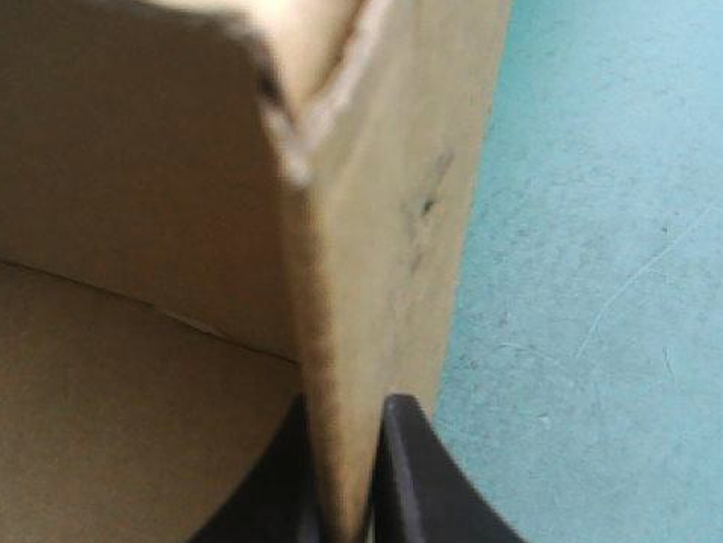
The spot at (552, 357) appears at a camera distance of 10.0 inches.
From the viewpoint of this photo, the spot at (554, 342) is 10.2 inches away.
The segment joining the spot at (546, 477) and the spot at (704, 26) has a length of 9.1 inches.
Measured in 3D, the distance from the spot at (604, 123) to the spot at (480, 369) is 5.0 inches.
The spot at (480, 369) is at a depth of 10.0 inches.
